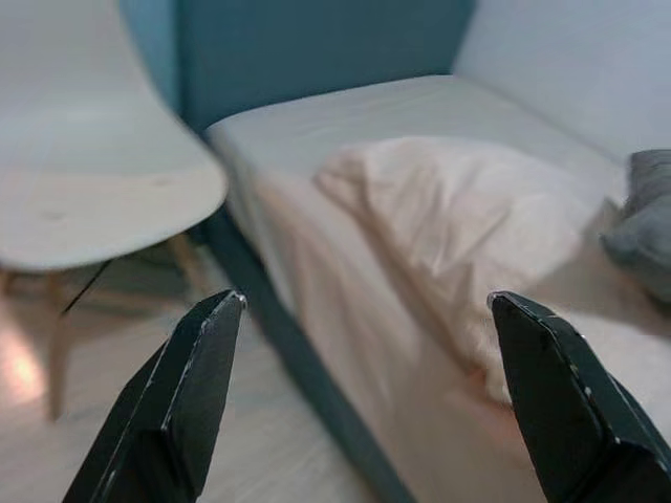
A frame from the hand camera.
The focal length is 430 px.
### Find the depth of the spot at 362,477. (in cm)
Approximately 76.1 centimeters.

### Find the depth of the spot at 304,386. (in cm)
I'd say 84.4 centimeters.

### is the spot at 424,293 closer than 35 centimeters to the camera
no

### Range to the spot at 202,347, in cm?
Approximately 8.3 centimeters.

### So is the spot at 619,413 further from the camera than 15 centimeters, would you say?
no

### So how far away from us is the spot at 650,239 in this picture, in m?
0.310 meters from the camera.

